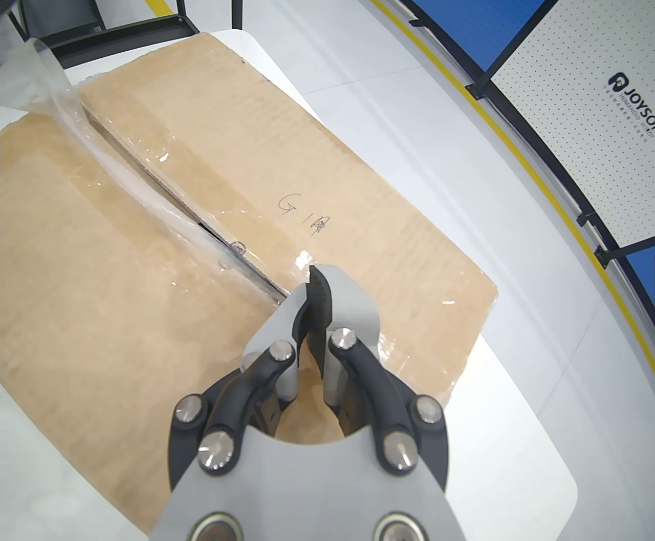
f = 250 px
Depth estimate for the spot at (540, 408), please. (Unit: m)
About 1.035 metres
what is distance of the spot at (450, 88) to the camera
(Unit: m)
About 1.424 metres
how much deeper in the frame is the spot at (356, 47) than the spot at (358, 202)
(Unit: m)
About 1.150 metres
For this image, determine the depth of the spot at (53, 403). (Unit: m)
About 0.109 metres
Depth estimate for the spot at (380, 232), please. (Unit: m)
About 0.167 metres
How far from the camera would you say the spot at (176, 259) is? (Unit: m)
About 0.138 metres
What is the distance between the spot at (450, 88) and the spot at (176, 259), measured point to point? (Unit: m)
About 1.941 metres
